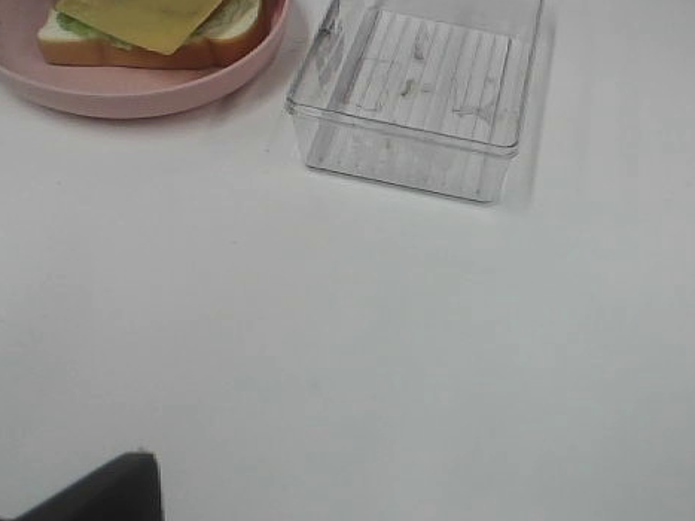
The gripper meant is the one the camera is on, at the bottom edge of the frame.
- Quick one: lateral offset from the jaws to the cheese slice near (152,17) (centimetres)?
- Left: 17.5 centimetres.
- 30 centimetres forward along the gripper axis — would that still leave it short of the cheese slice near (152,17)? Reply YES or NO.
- YES.
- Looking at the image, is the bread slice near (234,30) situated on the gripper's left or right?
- Left.
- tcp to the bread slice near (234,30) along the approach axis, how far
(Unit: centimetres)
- About 41.1 centimetres.
